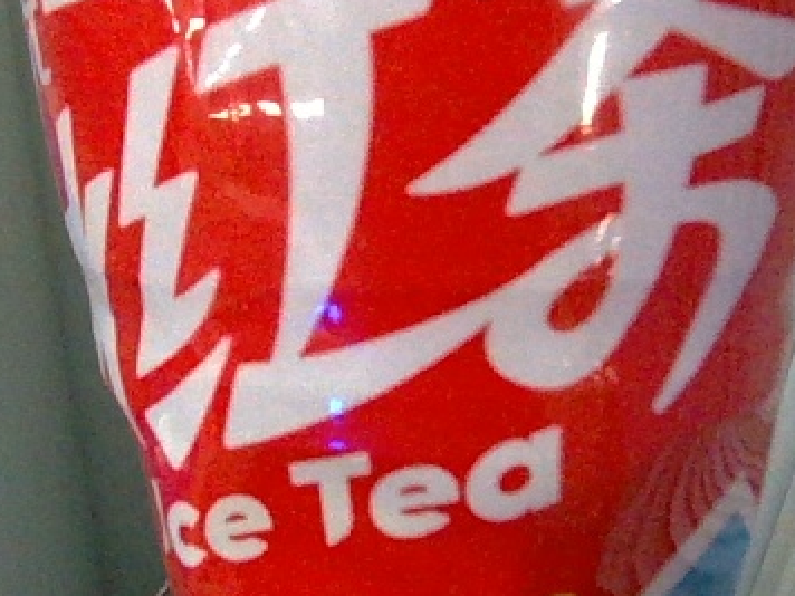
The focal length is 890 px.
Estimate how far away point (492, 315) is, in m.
0.058
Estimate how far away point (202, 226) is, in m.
0.062
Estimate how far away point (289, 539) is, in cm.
6.2
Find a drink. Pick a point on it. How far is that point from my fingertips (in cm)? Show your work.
Where the fingertips would meet: pixel (412, 525), depth ~ 10.0 cm
Drink: pixel (438, 81), depth ~ 5.6 cm
Ahead = object depth - fingertip depth = 5.6 - 10.0 = -4.4 cm
Right of the fingertips ~ -0.2 cm
Down from the fingertips ~ -3.8 cm
Straight-line distance = sqrt(ahead**2 + right**2 + down**2) = sqrt((-4.4)**2 + (-0.2)**2 + (-3.8)**2) = 5.8 cm
